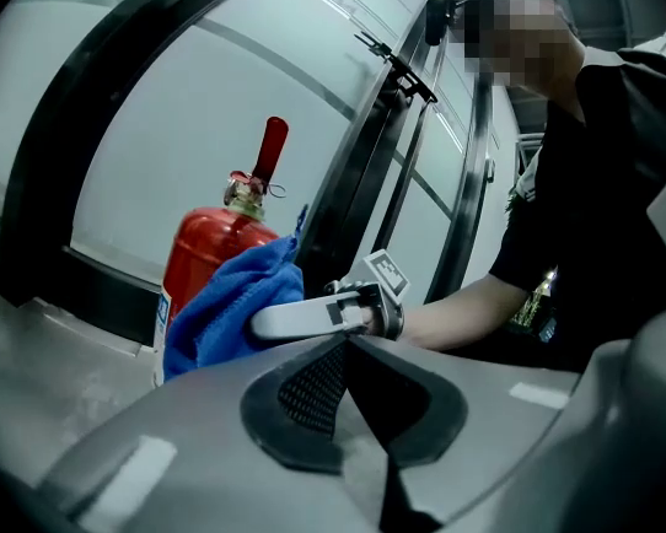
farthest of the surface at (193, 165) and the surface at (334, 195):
surface at (334, 195)
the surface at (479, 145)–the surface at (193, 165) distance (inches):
65.2
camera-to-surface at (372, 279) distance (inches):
7.9
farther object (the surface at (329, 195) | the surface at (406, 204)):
surface at (406, 204)
